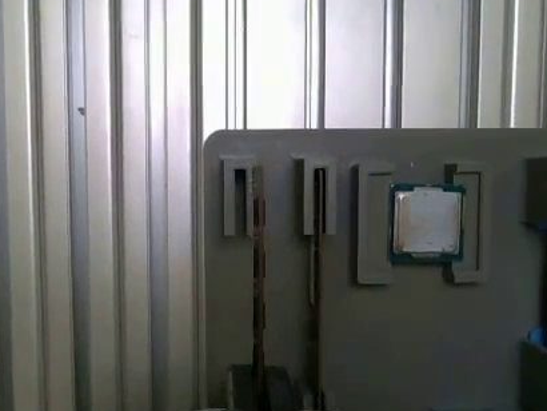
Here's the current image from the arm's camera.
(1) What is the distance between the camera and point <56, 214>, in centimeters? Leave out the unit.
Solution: 25.3
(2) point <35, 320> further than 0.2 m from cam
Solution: Yes.
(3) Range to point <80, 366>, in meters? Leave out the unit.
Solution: 0.259
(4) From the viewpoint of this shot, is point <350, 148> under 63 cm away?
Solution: Yes.
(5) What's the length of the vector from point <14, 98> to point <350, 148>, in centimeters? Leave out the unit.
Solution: 16.7
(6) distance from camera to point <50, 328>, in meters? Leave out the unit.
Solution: 0.255
